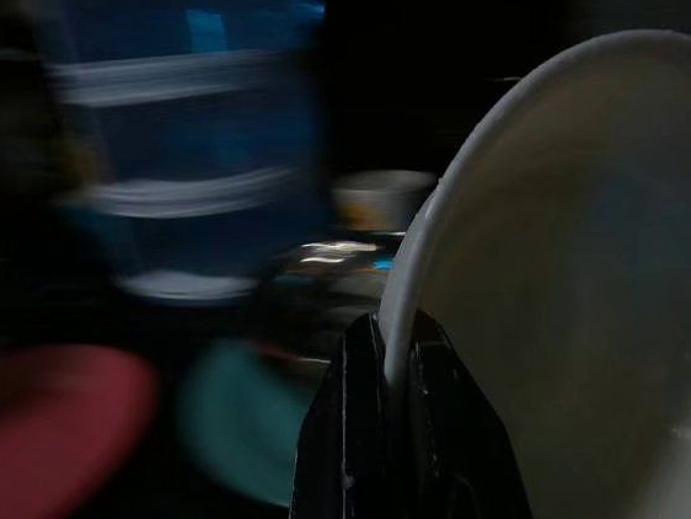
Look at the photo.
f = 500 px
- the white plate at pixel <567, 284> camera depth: 13.7 centimetres.
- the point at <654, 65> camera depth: 9.8 centimetres.
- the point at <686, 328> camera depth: 15.0 centimetres.
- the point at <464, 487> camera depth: 6.2 centimetres.
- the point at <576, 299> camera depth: 13.9 centimetres.
